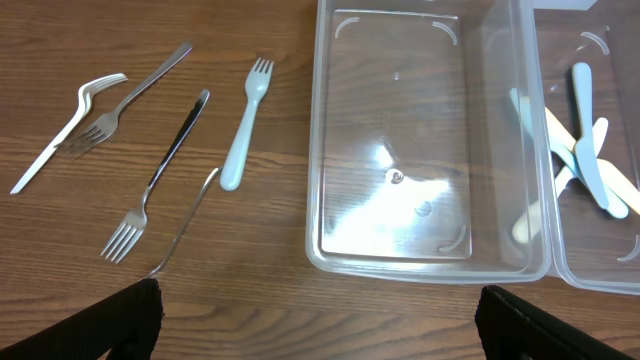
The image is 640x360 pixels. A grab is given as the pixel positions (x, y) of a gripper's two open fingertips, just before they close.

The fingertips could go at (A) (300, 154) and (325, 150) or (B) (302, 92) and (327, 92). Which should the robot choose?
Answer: A

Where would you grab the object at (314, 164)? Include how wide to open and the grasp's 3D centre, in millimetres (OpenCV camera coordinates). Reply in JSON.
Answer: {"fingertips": [[300, 136], [327, 136]], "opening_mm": 28, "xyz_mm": [-8, -48, 350]}

